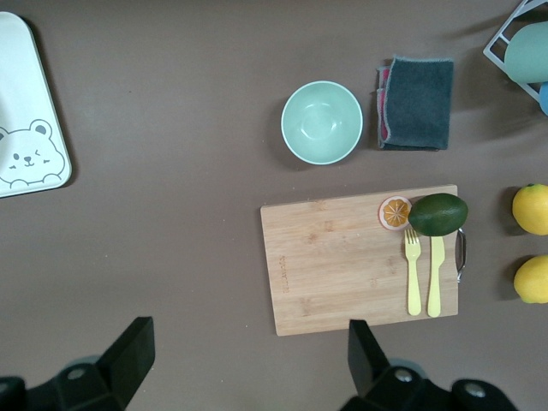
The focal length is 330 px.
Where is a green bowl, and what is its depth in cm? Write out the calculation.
Location: (322, 119)
Endpoints: (321, 80), (321, 163)
Size in pixels = 163 - 80 = 83 px
Physical size ≈ 12.0 cm
Depth = focal length × physical size / size in pixels = 330 × 12.0 / 83 = 47.7 cm
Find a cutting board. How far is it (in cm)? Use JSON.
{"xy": [337, 265], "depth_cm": 56.9}
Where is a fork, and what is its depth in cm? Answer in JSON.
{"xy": [412, 239], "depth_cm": 55.3}
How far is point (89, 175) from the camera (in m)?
0.548
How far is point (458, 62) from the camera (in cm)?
51.9
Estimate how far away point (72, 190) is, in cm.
55.3
